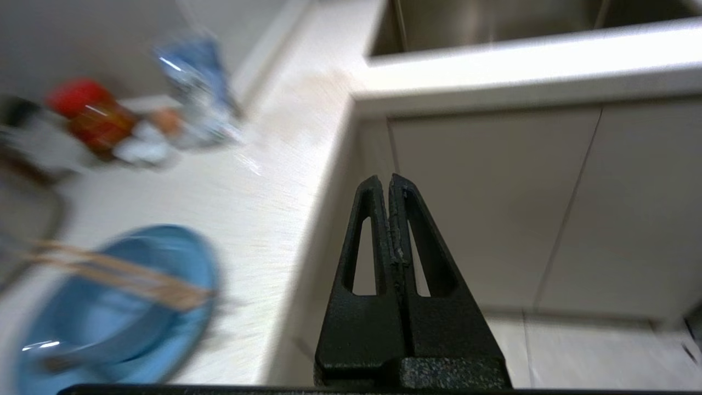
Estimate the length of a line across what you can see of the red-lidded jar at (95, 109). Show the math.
True span ≈ 8.4 cm
Edge pixels: (72, 134), (110, 94)
Span in pixels = √((110 - 72)² + (134 - 94)²) = 55 px
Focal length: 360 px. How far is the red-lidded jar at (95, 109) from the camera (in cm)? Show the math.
Depth = focal length × true span / span in pixels = 360 × 8.4 / 55 = 55.0 cm
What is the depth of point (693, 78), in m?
0.44
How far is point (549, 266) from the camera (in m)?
0.84
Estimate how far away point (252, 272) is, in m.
0.38
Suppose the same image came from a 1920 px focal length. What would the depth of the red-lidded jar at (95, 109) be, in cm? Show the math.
Depth = focal length × true span / span in pixels = 1920 × 8.4 / 55 = 293.2 cm
